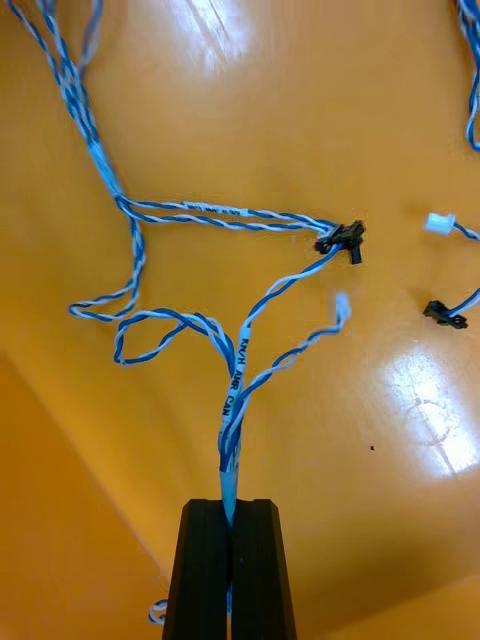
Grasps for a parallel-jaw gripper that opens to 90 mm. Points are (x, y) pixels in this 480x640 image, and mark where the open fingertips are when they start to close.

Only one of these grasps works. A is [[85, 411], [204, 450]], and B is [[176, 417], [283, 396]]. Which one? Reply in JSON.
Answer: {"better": "B", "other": "finger_hits_object"}

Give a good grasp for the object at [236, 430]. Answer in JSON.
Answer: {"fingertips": [[197, 417], [270, 417]]}

